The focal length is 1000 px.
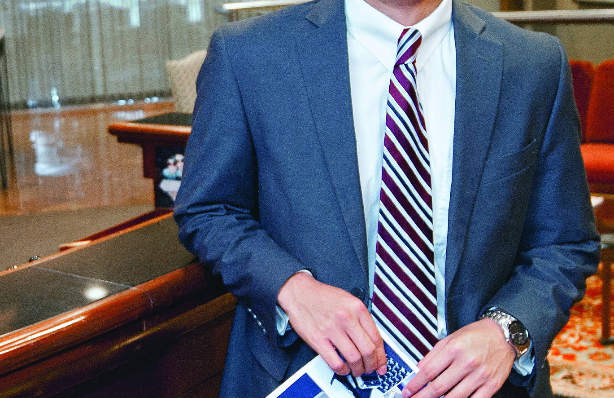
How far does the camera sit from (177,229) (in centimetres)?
184

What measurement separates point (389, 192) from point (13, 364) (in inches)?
21.7

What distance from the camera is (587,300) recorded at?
4.65 metres

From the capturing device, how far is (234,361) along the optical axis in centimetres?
138

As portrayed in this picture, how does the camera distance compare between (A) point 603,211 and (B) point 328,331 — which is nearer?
(B) point 328,331

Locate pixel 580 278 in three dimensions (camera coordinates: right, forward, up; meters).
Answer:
(0.37, 1.35, -0.11)

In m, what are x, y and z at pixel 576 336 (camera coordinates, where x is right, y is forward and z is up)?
(1.14, 4.18, -0.58)

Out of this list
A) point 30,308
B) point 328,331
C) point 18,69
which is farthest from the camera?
point 18,69

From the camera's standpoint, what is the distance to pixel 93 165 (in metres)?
8.85

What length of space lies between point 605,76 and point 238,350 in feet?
16.1

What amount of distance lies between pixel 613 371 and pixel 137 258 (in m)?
2.57

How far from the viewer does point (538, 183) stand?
1.37 metres

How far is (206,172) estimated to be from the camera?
51.8 inches

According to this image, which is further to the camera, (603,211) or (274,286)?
(603,211)

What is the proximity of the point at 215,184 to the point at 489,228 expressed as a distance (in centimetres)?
36

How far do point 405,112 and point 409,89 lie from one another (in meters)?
0.03

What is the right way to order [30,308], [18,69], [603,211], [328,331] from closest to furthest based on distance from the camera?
[328,331] → [30,308] → [603,211] → [18,69]

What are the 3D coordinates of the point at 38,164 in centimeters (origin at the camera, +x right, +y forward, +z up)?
(-242, 908, 31)

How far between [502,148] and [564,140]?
13cm

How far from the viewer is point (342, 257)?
1.26 m

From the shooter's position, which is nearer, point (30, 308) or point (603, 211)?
point (30, 308)

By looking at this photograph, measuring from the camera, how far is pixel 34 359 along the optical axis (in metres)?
1.37

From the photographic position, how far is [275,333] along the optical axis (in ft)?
4.22
